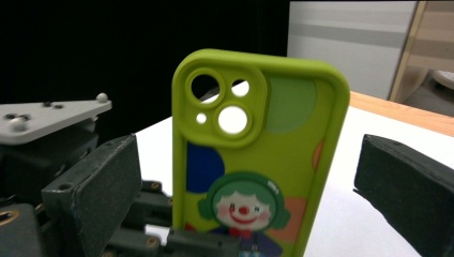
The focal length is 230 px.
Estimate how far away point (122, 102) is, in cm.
109.1
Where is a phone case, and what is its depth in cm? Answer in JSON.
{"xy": [256, 136], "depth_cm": 10.8}
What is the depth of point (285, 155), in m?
0.113
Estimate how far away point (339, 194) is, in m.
0.277
